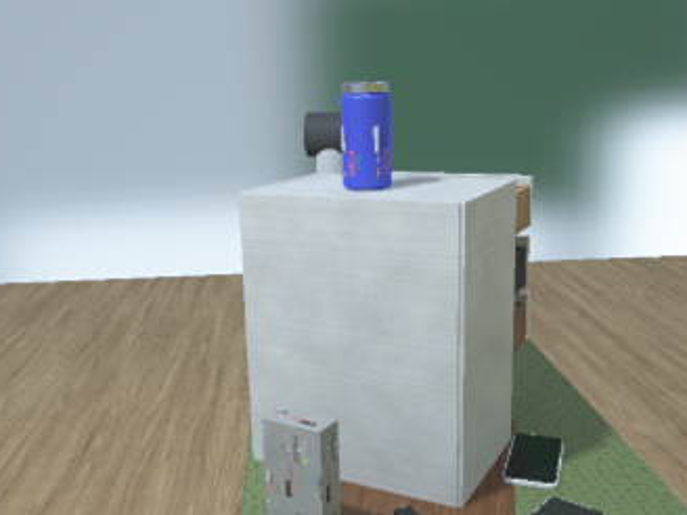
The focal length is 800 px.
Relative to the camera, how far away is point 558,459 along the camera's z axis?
1.137m

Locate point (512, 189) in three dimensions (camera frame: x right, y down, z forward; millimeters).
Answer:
(233, -93, 1116)

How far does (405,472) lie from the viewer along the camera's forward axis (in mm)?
1054

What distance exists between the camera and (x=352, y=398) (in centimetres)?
106.8

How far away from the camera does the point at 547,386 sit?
1.425m

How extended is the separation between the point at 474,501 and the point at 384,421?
0.508 feet

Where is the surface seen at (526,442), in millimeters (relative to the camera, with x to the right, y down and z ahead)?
(271, 276, 1190)

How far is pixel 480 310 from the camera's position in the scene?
103.2 centimetres

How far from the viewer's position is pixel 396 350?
102.2 centimetres

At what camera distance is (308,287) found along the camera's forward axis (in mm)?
1064

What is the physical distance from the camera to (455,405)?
3.280ft

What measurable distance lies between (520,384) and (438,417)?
18.35 inches

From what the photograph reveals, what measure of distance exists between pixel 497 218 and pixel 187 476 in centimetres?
198.6

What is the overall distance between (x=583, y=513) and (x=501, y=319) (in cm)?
27.4

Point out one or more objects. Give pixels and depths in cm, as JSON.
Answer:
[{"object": "jar", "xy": [367, 135], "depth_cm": 104.0}, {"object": "phone", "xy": [535, 461], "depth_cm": 113.2}, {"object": "box", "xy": [302, 482], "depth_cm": 90.9}]
